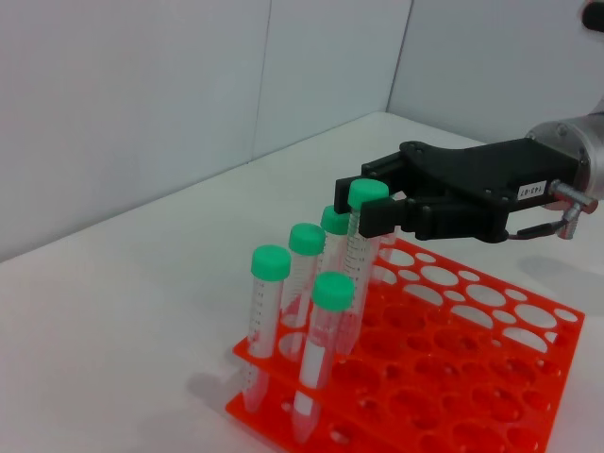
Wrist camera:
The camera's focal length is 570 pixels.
1. How far is the test tube @ <360, 255> from where the picture was taken?
About 13.3 inches
2. How far is the spot at pixel <239, 361> from where the picture was taken?
About 15.6 inches
3. How far is the spot at pixel <284, 377> from where the picture was taken?
About 12.4 inches
4. How far is the spot at pixel <588, 420> from where the picture was taken?
About 15.8 inches
